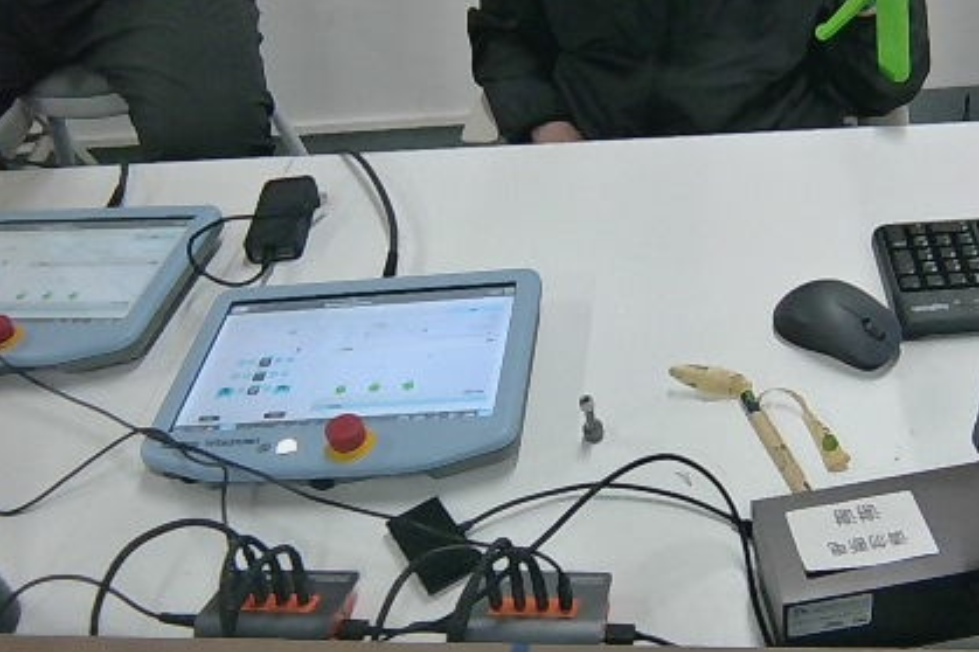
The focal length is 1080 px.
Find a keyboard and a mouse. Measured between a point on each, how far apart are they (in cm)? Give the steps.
Keyboard: pixel (949, 267), depth ≈ 90.4 cm
Mouse: pixel (830, 318), depth ≈ 85.6 cm
Difference in the image plane ≈ 11.7 cm
Depth difference = 90.4 - 85.6 = 4.8 cm
Straight-line distance = √(difference in the image plane² + depth difference²) = √(11.7² + 4.8²) = 12.6 cm
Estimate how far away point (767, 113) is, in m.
1.35
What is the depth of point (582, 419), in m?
0.84
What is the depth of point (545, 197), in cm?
108.8
